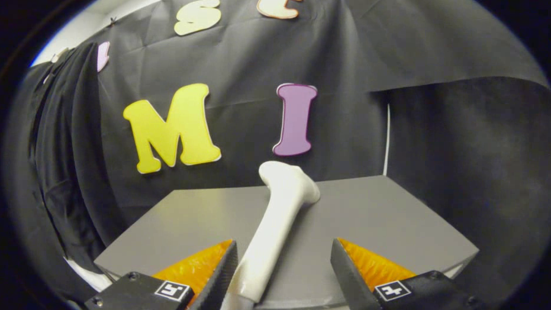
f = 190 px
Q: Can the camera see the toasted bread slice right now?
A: No
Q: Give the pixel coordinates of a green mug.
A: No green mug visible
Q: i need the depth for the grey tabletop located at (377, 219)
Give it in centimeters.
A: 21.1 cm
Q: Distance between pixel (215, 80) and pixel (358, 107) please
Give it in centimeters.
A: 50.9 cm
